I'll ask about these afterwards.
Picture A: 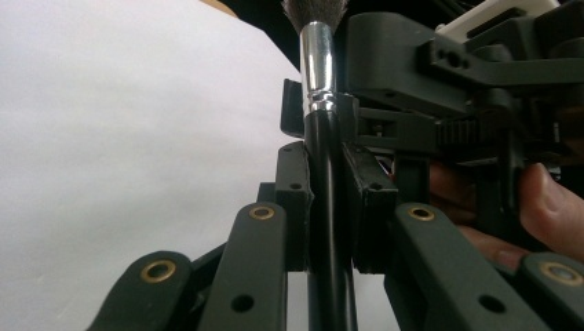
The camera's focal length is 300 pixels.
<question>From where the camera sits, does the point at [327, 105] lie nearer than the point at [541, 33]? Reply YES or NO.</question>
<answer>YES</answer>
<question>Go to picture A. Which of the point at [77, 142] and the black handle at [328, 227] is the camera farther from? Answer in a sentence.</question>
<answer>It would be the point at [77, 142].</answer>
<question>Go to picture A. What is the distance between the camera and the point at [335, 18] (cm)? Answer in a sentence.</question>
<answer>It's about 13.2 centimeters away.</answer>
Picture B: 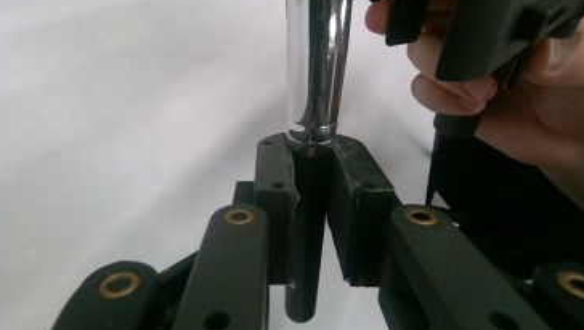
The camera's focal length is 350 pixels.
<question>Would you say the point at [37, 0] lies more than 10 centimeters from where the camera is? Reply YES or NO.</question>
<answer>YES</answer>
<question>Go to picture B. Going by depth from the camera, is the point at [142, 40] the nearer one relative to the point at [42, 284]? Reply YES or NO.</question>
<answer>NO</answer>
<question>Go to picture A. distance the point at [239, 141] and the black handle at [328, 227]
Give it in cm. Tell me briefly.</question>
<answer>17.6 centimeters</answer>
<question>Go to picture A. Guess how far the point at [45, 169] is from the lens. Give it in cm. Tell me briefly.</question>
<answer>Looks like 12.8 centimeters.</answer>
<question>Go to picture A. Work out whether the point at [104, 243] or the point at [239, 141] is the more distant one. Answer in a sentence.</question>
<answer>The point at [239, 141] sits farther back.</answer>
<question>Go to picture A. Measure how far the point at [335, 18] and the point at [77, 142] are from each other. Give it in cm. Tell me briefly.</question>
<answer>Looks like 13.7 centimeters.</answer>
